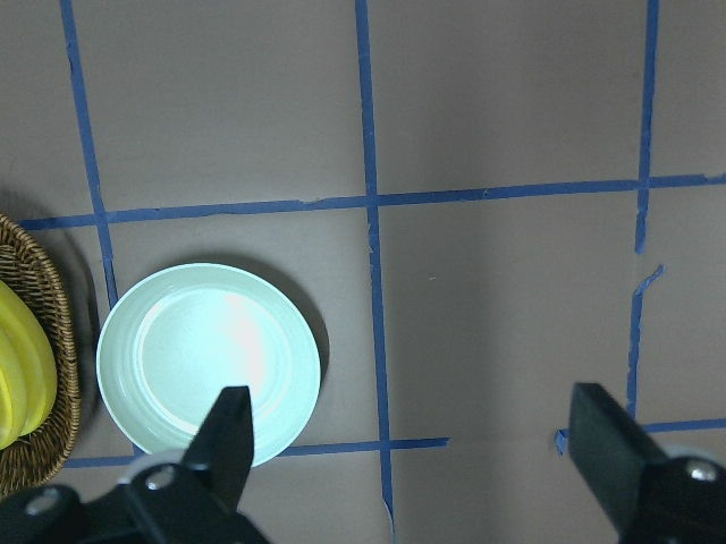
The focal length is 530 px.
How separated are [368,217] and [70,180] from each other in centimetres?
25.7

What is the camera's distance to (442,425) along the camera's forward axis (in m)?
0.507

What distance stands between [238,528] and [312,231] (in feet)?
1.297

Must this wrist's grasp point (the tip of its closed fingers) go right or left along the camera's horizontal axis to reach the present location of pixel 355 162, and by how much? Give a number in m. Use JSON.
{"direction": "left", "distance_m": 0.026}

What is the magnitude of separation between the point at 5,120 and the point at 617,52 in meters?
0.515

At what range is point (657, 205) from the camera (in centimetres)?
46.6

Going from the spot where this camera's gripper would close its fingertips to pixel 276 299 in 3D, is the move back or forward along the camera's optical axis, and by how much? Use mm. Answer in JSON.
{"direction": "forward", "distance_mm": 303}

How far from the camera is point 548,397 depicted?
0.503 m

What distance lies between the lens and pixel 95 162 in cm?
45.1

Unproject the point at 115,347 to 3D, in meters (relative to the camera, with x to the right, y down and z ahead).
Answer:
(-0.226, 0.068, 0.466)

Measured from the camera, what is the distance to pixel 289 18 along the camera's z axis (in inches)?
16.92

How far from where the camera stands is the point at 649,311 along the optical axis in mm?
486

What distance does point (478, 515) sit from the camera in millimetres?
529

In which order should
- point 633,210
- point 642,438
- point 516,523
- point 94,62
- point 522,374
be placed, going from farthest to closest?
1. point 516,523
2. point 522,374
3. point 633,210
4. point 94,62
5. point 642,438

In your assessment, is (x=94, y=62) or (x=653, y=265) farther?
(x=653, y=265)

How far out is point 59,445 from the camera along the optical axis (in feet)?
1.547

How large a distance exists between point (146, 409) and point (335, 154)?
28.8cm

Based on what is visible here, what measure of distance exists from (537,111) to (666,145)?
0.118 metres

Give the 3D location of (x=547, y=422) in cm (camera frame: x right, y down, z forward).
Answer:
(16.8, 14.6, 50.8)

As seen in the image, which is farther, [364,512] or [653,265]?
[364,512]

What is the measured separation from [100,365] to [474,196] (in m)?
0.358

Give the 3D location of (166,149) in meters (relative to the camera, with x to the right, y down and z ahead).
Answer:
(-0.175, -0.103, 0.450)

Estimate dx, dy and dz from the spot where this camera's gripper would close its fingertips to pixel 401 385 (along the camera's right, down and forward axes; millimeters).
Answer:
(15, 70, 339)

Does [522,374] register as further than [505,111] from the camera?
Yes

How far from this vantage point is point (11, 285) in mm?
462

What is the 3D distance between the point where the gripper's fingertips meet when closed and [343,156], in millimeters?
326

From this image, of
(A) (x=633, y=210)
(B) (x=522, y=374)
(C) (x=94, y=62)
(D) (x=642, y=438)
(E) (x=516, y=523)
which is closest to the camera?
(D) (x=642, y=438)
